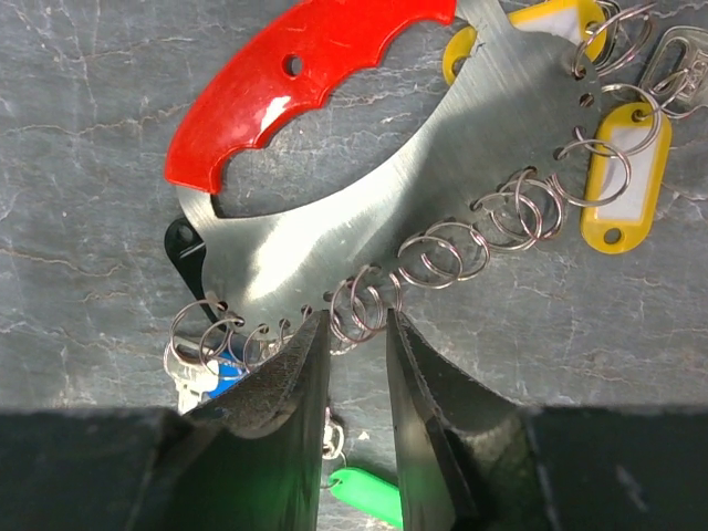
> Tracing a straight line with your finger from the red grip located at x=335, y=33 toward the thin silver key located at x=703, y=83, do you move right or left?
Right
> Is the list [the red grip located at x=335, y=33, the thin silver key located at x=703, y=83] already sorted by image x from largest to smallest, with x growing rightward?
No
